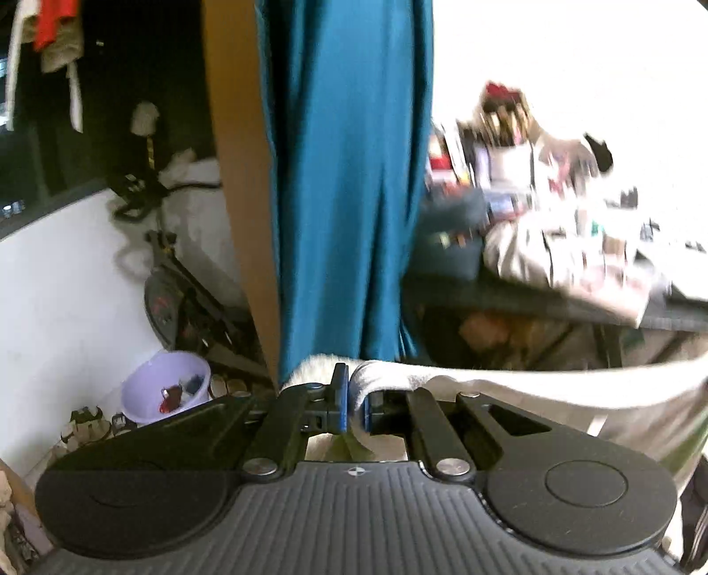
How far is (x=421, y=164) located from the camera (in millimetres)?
538

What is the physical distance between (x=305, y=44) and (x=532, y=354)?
109.9cm

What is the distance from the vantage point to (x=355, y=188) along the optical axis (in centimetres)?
45.7

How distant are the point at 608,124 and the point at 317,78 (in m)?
0.895

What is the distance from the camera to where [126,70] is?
108.0cm

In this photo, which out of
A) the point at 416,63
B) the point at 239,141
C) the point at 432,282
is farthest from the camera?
the point at 432,282

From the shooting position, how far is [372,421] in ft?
0.324

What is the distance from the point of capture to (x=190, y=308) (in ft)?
4.125

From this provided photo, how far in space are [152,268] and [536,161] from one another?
158.7cm

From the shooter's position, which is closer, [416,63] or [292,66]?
[292,66]

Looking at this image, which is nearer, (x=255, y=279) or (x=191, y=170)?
(x=255, y=279)

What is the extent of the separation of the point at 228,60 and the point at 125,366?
1521mm

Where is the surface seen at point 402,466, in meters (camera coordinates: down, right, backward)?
(0.036, 0.010, -0.061)

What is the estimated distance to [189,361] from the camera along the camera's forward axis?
1.364 meters

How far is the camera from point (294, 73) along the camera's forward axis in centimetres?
35.3

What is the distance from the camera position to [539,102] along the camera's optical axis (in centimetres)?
71.8

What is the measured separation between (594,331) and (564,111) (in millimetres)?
740

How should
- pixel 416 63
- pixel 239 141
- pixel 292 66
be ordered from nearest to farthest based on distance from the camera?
pixel 292 66 → pixel 416 63 → pixel 239 141

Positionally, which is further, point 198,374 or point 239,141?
point 198,374

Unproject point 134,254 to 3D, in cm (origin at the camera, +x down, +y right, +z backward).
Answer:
(-18.6, -109.5, -136.1)

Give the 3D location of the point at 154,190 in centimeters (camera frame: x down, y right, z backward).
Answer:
(-43.7, -86.5, -117.9)

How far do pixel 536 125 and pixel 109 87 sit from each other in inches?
71.33

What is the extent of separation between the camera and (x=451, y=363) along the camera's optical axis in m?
0.854
